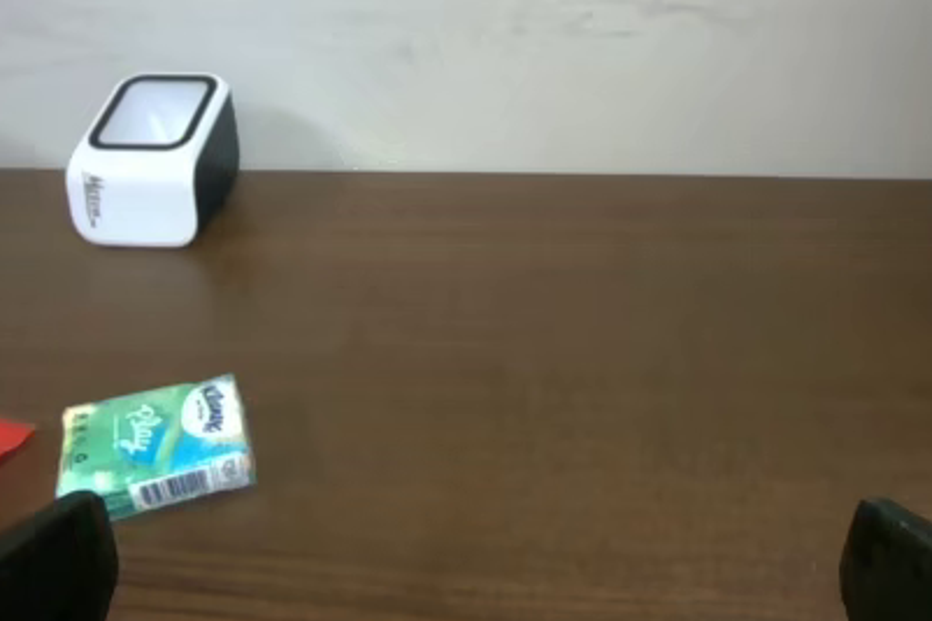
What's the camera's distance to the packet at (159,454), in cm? 31.1 cm
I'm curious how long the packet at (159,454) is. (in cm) 7.4 cm
